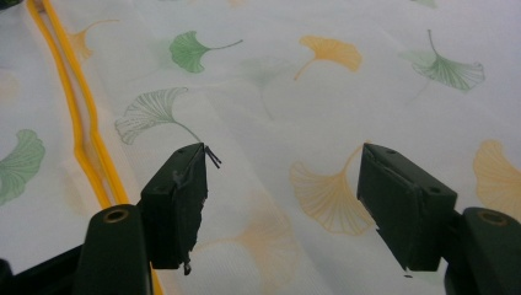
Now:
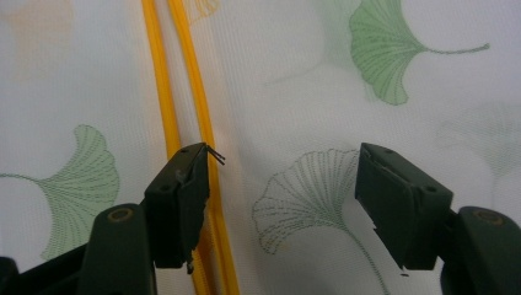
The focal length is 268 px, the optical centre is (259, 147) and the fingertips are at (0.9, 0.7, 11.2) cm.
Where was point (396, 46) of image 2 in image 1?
[194, 51]
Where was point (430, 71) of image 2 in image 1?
[214, 56]
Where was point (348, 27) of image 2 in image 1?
[169, 50]
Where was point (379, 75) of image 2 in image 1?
[187, 63]
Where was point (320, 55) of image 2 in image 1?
[156, 66]
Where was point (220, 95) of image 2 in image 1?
[101, 96]
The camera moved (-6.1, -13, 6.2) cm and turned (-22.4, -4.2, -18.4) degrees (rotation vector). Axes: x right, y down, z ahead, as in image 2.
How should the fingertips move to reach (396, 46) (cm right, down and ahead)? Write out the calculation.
In image 1: (194, 51)
Lens distortion: small
With the camera's turn undone = (194, 51) rotated by (22.4, 4.2, 18.4) degrees = (261, -110)
Parallax in y = -110 - 46 = -156 px
Pixels from centre = -110 - 147 = -257 px
Depth = (focal length × move down - pixels from centre × move ahead) / parallax = (268 × (-13) - (-257) × 6.2) / (-156) = (-3484 - (-1593.4)) / (-156) = -1890.6 / (-156) = 12.1 cm
Right of the camera = (x - centre x) × depth / focal length = (396 - 259) × 12.1 / 268 = 6.2 cm
Down from the camera = (y - centre y) × depth / focal length = (46 - 147) × 12.1 / 268 = -4.6 cm
From the fingertips = (right, down, depth) - fingertips = (6.2, -4.6, 12.1) - (0.9, 0.7, 11.2) = (5.3, -5.3, 0.9) cm
Is that point where the fingertips would close? no
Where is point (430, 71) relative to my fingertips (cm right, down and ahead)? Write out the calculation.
In image 1: (214, 56)
Lens distortion: small
With the camera's turn undone = (214, 56) rotated by (22.4, 4.2, 18.4) degrees = (283, -94)
Parallax in y = -94 - 71 = -165 px
Pixels from centre = -94 - 147 = -241 px
Depth = (focal length × move down - pixels from centre × move ahead) / parallax = (268 × (-13) - (-241) × 6.2) / (-165) = (-3484 - (-1494.2)) / (-165) = -1989.8 / (-165) = 12.1 cm
Right of the camera = (x - centre x) × depth / focal length = (430 - 259) × 12.1 / 268 = 7.7 cm
Down from the camera = (y - centre y) × depth / focal length = (71 - 147) × 12.1 / 268 = -3.4 cm
From the fingertips = (right, down, depth) - fingertips = (7.7, -3.4, 12.1) - (0.9, 0.7, 11.2) = (6.8, -4.1, 0.9) cm
Is that point where the fingertips would close? no
